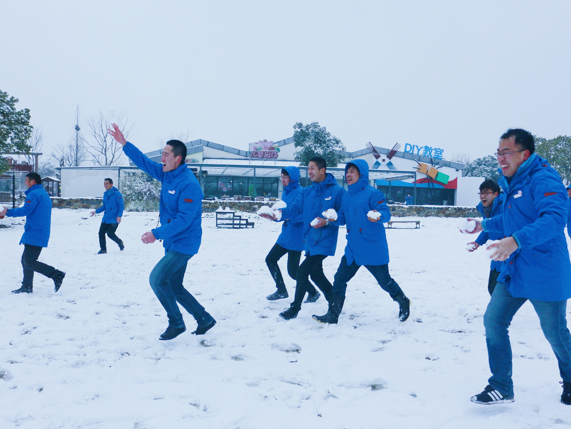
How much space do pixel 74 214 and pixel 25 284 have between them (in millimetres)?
18471

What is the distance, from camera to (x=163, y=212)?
3.67m

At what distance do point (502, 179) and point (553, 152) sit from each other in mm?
33497

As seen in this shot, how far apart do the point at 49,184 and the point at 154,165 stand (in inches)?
1775

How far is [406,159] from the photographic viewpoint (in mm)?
41331

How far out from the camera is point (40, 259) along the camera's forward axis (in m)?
8.44

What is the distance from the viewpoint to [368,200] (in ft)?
13.6

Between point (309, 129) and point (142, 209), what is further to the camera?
point (309, 129)

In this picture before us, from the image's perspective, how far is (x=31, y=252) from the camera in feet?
17.4

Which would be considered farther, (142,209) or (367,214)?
(142,209)

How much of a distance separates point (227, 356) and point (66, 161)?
58.4m

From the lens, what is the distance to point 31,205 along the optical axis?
210 inches

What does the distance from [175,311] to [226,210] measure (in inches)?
722

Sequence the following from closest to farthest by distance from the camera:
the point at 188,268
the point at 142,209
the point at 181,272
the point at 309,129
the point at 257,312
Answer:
the point at 181,272
the point at 257,312
the point at 188,268
the point at 142,209
the point at 309,129

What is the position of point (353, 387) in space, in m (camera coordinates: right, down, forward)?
(0.51, 1.29, 2.96)

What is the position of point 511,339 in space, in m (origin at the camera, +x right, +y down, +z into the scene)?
(2.22, 1.23, 3.93)

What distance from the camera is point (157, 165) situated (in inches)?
161

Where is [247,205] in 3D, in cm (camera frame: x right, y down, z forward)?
(-238, -57, 2451)

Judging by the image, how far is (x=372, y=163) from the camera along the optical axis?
136 ft

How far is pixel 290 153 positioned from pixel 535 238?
40.9 m

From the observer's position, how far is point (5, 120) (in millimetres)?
16090

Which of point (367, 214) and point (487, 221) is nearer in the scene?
point (487, 221)

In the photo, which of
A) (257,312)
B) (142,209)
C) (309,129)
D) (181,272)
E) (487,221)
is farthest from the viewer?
(309,129)
